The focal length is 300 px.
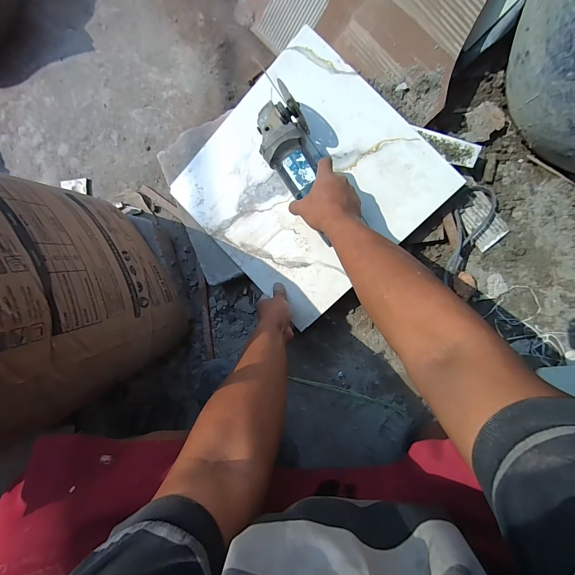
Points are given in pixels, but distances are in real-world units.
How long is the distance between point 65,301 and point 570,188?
31.99 inches

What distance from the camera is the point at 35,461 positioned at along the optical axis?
24.5 centimetres

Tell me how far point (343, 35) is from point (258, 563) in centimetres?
75.1

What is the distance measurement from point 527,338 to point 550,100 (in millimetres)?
403

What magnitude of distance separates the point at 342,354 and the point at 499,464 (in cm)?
45.6

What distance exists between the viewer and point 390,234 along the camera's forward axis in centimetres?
54.4

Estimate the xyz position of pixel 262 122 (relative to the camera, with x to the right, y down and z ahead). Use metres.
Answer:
(-0.040, -0.269, 0.490)

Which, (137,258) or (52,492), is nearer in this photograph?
(52,492)

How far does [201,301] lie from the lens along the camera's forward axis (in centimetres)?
68.1

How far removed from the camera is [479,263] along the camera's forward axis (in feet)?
1.93

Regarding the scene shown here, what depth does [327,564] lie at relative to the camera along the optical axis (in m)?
0.19

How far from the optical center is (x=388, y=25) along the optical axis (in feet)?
1.71

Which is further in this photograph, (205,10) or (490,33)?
(205,10)

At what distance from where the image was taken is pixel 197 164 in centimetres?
59.2

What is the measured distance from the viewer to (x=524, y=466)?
175mm

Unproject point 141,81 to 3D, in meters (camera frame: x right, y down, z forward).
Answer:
(-0.340, -0.479, 0.699)

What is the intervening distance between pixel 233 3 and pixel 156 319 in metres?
0.70

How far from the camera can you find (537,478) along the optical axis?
168mm

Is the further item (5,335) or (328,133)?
(328,133)

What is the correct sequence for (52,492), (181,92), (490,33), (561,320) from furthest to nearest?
(181,92), (561,320), (490,33), (52,492)

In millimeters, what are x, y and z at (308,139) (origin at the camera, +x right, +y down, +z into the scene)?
(38, -269, 546)

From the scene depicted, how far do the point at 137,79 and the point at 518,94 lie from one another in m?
0.77

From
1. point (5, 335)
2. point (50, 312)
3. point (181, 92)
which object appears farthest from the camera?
point (181, 92)
